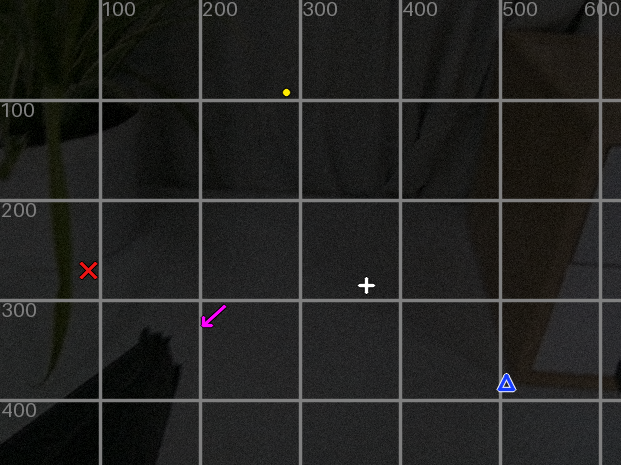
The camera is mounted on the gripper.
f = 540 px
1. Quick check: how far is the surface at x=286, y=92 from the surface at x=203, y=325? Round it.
28cm
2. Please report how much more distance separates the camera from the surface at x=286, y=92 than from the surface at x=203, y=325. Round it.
13cm
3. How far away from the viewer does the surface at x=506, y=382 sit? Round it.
41cm
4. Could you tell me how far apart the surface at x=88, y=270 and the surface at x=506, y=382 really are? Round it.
40cm
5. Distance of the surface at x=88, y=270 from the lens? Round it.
53cm
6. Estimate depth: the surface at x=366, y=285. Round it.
52cm
